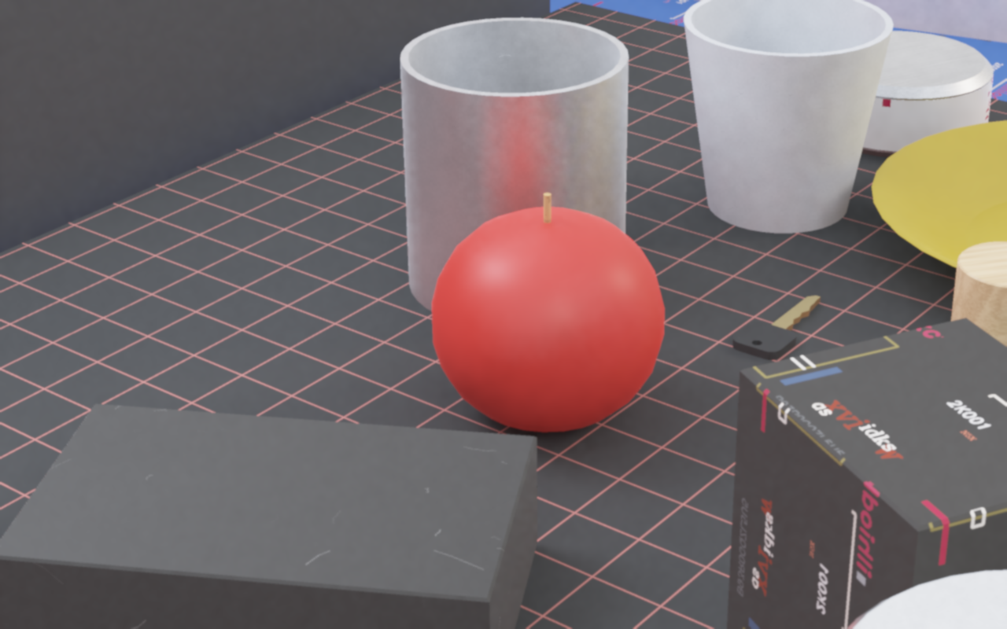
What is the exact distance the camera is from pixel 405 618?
1.729 ft

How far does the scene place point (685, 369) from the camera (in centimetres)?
71.4

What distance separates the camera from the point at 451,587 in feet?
1.722

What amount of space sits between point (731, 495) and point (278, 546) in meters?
0.169

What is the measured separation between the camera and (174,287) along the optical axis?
781 mm

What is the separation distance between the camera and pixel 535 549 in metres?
0.610

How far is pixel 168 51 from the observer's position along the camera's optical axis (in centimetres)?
89.3

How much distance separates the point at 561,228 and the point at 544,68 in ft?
0.494

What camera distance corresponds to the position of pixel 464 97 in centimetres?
70.4

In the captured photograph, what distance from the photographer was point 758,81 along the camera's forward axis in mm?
778

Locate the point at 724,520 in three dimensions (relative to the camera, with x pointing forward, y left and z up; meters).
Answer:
(0.626, -0.072, -0.067)

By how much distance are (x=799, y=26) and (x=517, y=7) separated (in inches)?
11.27

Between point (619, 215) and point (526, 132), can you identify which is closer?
point (526, 132)

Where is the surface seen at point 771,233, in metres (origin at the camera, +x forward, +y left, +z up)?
(0.818, -0.114, 0.034)

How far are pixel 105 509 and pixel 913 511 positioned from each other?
9.98 inches

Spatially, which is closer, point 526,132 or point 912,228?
point 526,132

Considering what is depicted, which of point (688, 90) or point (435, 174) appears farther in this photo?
point (688, 90)

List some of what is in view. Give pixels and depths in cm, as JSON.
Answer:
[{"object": "key", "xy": [773, 334], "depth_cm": 73.1}, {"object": "mug", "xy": [508, 134], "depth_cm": 70.7}]
